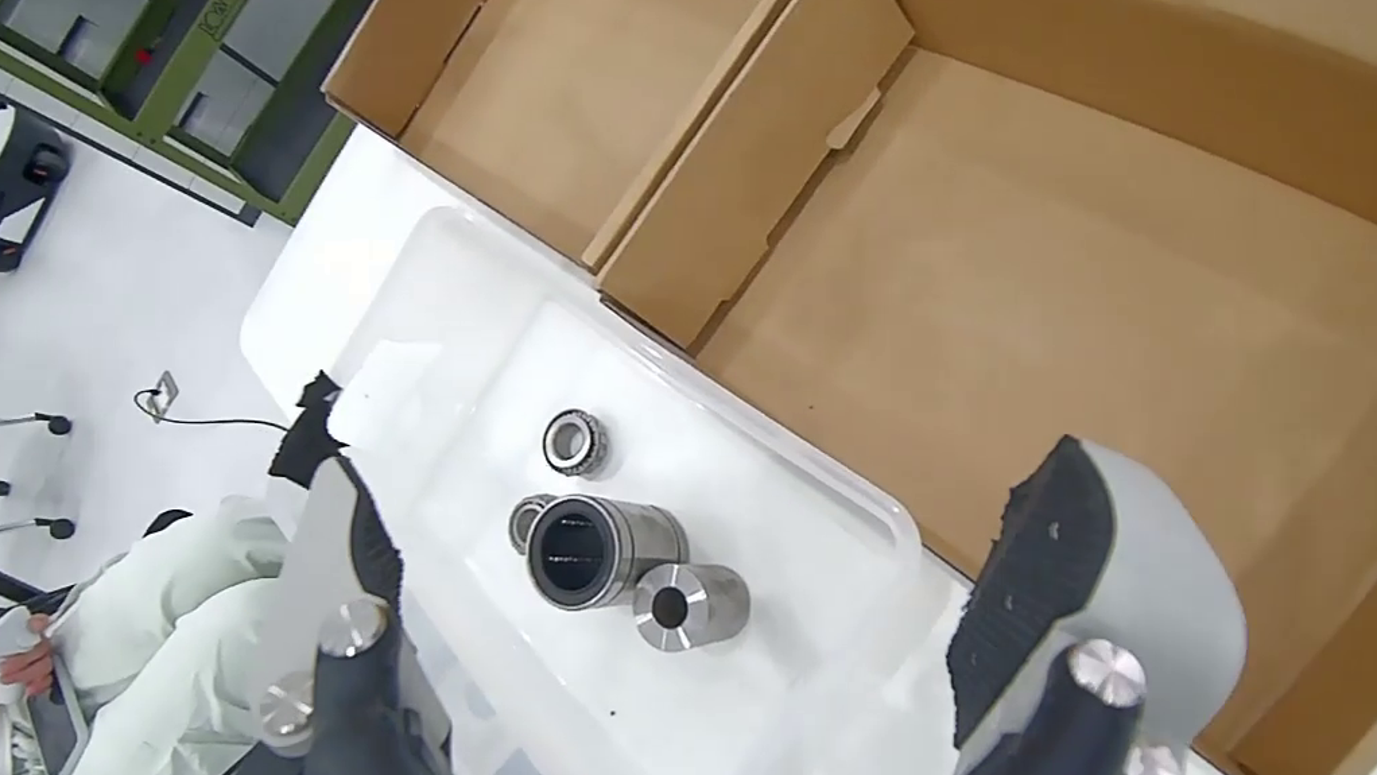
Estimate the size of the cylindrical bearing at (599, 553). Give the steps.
Physical span ≈ 7.8 cm
Opposite edges: (527, 553), (687, 553)
Span in pixels = 687 − 527 = 160 px
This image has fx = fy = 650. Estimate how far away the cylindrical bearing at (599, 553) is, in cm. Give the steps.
Depth = focal length × physical span / span in pixels = 650 × 7.8 / 160 = 31.7 cm
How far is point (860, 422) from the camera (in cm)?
30.4
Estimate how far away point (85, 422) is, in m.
1.863
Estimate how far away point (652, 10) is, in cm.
41.1
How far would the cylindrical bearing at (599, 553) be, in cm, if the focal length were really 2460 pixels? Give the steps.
Depth = focal length × physical span / span in pixels = 2460 × 7.8 / 160 = 119.9 cm
